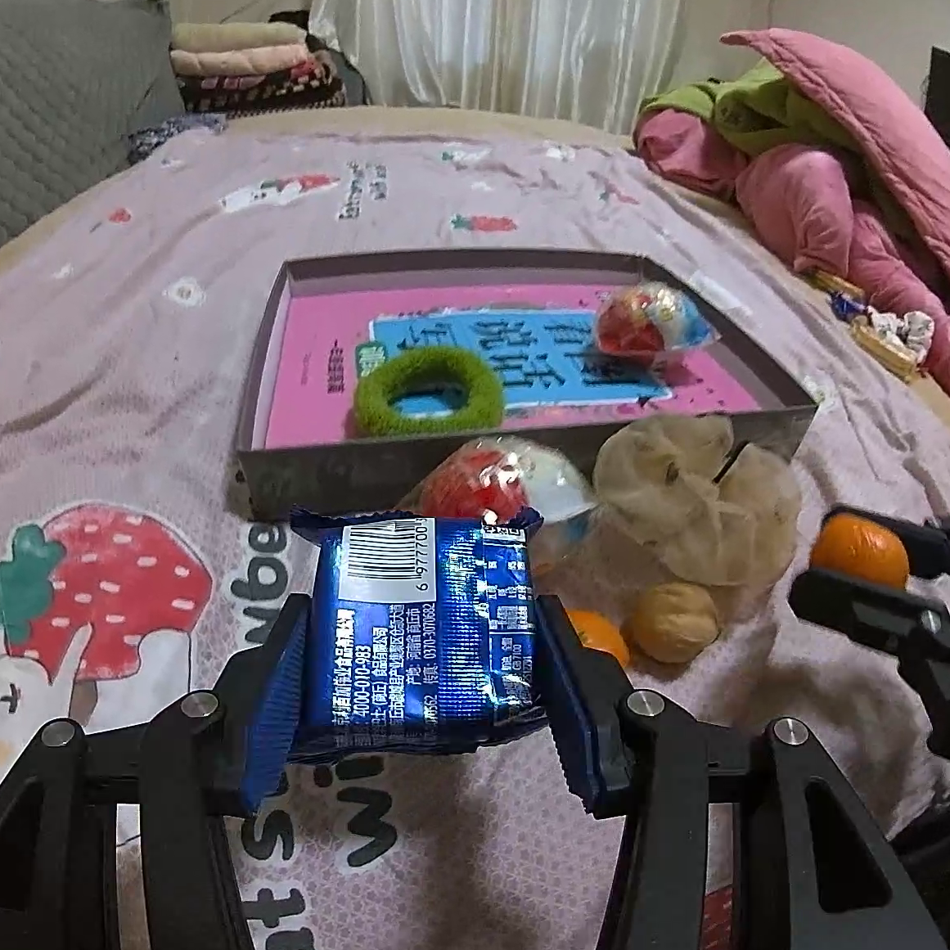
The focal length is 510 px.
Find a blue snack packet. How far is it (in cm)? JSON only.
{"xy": [427, 634], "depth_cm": 10.3}
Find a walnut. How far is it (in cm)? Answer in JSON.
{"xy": [673, 618], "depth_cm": 16.0}
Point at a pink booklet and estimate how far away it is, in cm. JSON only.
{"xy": [312, 371], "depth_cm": 28.0}
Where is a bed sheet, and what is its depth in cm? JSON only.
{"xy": [107, 371], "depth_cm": 27.5}
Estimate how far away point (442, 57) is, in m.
1.957
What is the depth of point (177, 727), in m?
0.069
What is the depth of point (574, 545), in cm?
17.0
